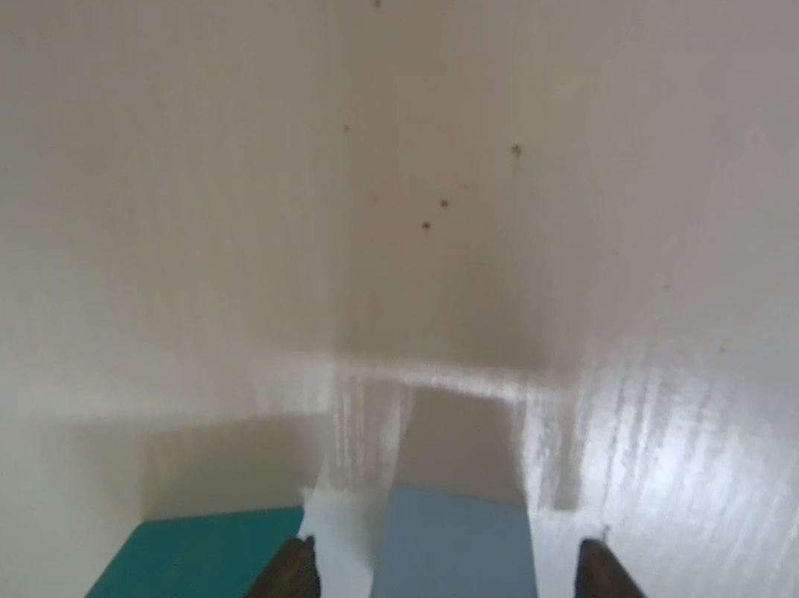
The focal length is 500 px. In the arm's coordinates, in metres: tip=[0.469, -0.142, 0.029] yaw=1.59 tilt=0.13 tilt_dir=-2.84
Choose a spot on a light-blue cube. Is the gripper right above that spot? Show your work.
Light-blue cube: pixel (450, 596)
Spot straight below the gripper: (445, 564)
Error right in the picture ≈ 0.002 m
Error up in the picture ≈ 0.007 m (measured in the arm's xy plane; from this camera angle, the point appears below the landing spot)
Picture right, in the arm's axes = (cos(yaw), sin(yaw)) = (cos(1.59), sin(1.59)) = (-0.019, 1.000)
Picture up, in the arm's axes = (-sin(yaw), cos(yaw)) = (-1.000, -0.019)
Move = error right × picture right + error up × picture up = 0.002 × (-0.019, 1.000) + 0.007 × (-1.000, -0.019) = (-0.007, 0.002) m
Target = tip + move = (0.469, -0.142) + (-0.007, 0.002) = (0.462, -0.140) m
Distance to move = √((-0.007)² + 0.002²) = 0.007 m
Lined up (within 0.02 m)? 0.007 < 0.02, so yes
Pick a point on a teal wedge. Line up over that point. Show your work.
Teal wedge: pixel (173, 596)
Spot straight below the gripper: (445, 564)
Error right in the picture ≈ -0.051 m
Error up in the picture ≈ -0.004 m
Picture right, in the arm's axes = (cos(yaw), sin(yaw)) = (cos(1.59), sin(1.59)) = (-0.019, 1.000)
Picture up, in the arm's axes = (-sin(yaw), cos(yaw)) = (-1.000, -0.019)
Move = error right × picture right + error up × picture up = -0.051 × (-0.019, 1.000) + (-0.004) × (-1.000, -0.019) = (0.005, -0.051) m
Target = tip + move = (0.469, -0.142) + (0.005, -0.051) = (0.474, -0.193) m
Distance to move = √(0.005² + (-0.051)²) = 0.051 m
Lined up before the move (within 0.02 m)? 0.051 ≥ 0.02, so no
